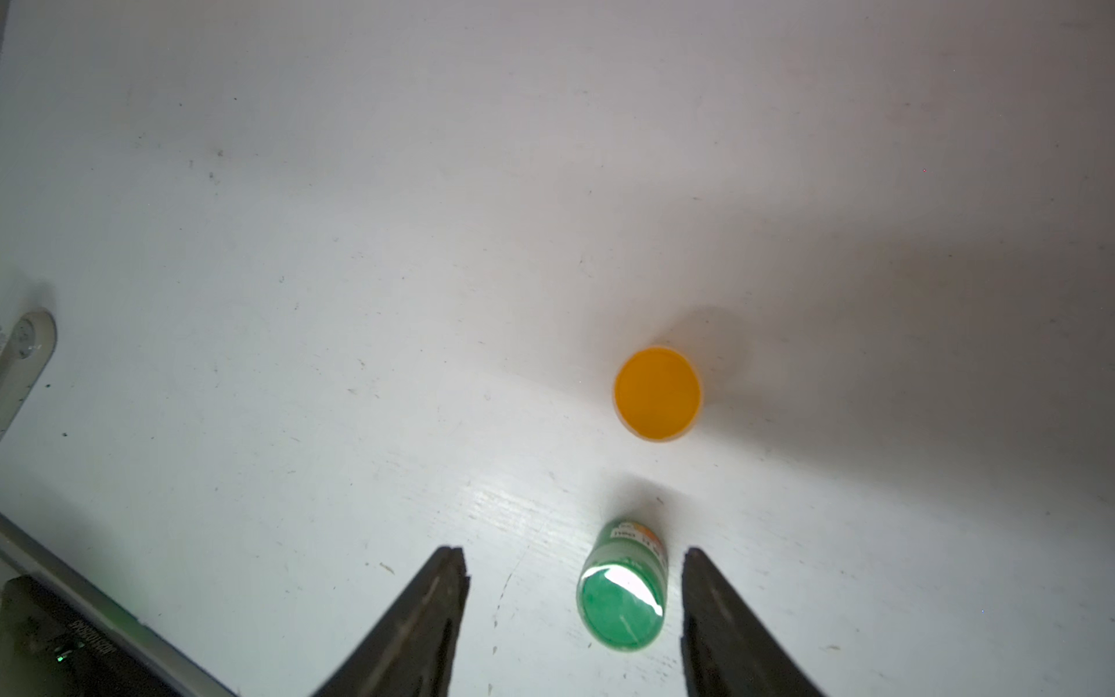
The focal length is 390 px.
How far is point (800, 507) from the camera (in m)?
0.16
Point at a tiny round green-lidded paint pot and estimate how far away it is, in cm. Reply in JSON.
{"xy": [621, 586], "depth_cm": 14.3}
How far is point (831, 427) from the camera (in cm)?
15.5
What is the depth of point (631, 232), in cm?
17.8
